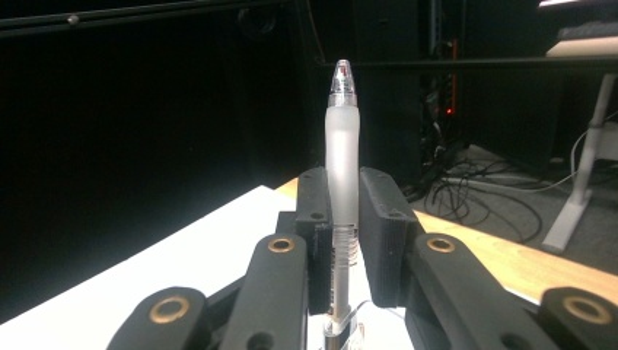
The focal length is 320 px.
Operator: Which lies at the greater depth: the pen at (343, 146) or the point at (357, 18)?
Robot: the point at (357, 18)
